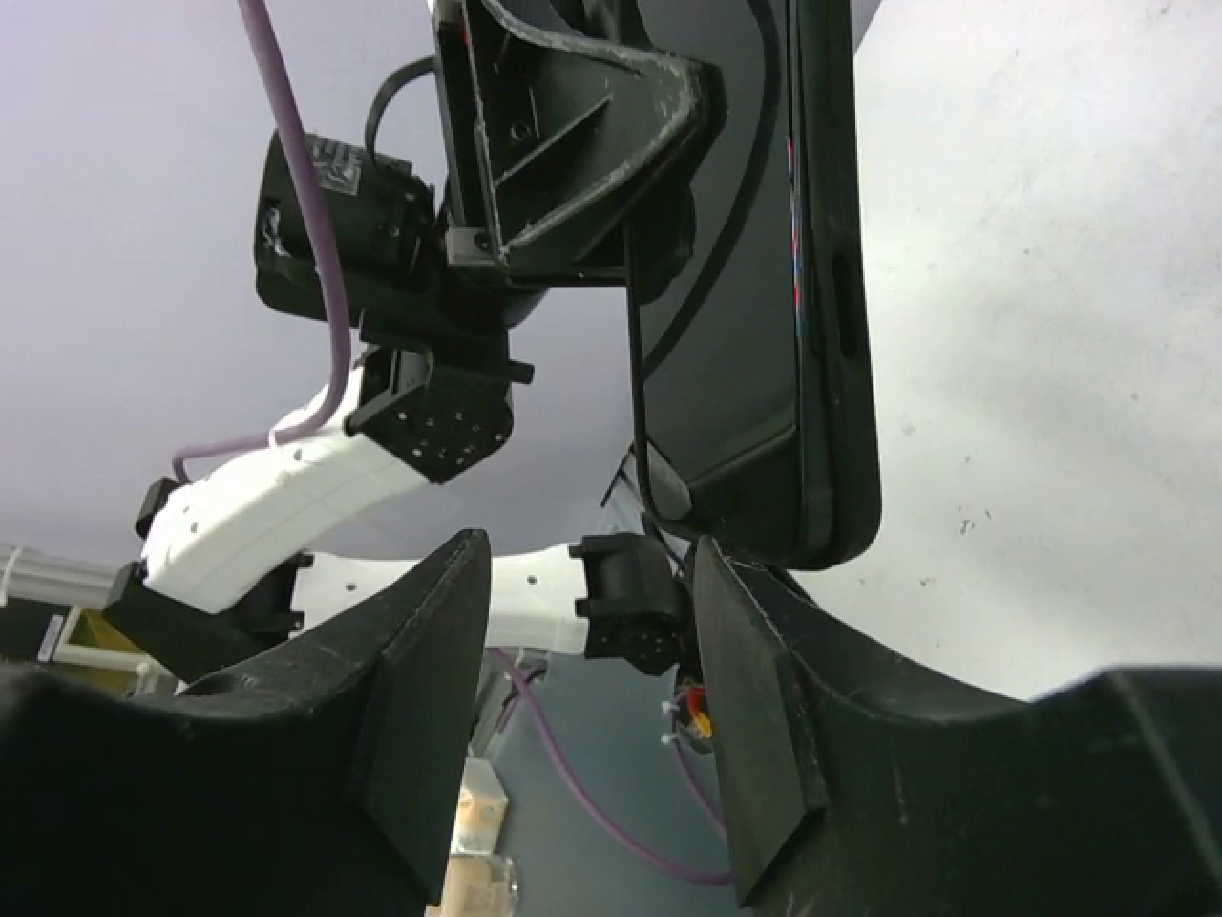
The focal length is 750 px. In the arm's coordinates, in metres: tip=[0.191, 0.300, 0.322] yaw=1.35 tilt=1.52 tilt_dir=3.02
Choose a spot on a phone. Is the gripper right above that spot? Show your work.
Phone: at (753, 390)
Spot straight below the gripper: right of the picture
Gap right in the picture: about 0.024 m (measured in the arm's xy plane; from this camera angle, the point appears left of the landing spot)
Gap up in the picture: about 0.035 m
Picture right, in the arm's axes = (cos(yaw), sin(yaw)) = (cos(1.35), sin(1.35)) = (0.219, 0.976)
Picture up, in the arm's axes = (-sin(yaw), cos(yaw)) = (-0.976, 0.219)
Move = gap right * picture right + gap up * picture up = 0.024 * (0.219, 0.976) + 0.035 * (-0.976, 0.219) = (-0.029, 0.031) m
Target = tip + move = (0.191, 0.300) + (-0.029, 0.031) = (0.162, 0.331) m
Distance to move = sqrt((-0.029)^2 + 0.031^2) = 0.042 m
Lined up (within 0.02 m)? 0.042 >= 0.02, so no
